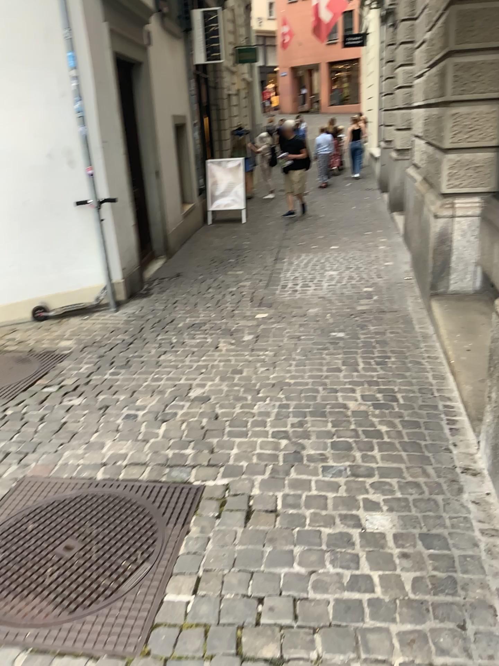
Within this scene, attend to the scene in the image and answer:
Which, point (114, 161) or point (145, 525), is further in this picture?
point (114, 161)

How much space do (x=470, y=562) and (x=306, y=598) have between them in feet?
1.82

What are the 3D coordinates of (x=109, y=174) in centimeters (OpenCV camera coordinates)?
(-120, -131, 480)

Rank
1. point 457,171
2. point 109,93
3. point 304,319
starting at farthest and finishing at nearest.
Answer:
point 109,93, point 304,319, point 457,171

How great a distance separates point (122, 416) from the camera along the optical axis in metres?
2.92

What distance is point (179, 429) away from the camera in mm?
2750

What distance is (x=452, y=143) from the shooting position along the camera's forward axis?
3934 millimetres

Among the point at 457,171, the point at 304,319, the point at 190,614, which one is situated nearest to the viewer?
the point at 190,614

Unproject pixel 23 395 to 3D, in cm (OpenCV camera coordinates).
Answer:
(-132, 41, 325)

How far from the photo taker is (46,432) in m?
2.79

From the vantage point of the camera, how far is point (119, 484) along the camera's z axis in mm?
2307

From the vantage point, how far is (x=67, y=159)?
4.59 meters

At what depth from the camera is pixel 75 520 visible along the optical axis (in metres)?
2.10

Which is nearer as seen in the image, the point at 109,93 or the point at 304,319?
the point at 304,319

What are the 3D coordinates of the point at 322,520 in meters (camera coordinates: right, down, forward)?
(0.27, 0.70, 2.01)

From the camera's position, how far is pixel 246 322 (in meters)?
4.40

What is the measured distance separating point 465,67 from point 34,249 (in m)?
3.55

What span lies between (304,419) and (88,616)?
4.70 ft

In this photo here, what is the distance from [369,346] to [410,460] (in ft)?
4.86

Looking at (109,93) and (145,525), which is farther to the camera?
(109,93)

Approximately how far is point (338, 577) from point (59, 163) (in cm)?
398

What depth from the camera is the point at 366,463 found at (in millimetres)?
2365

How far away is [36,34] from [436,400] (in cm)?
392
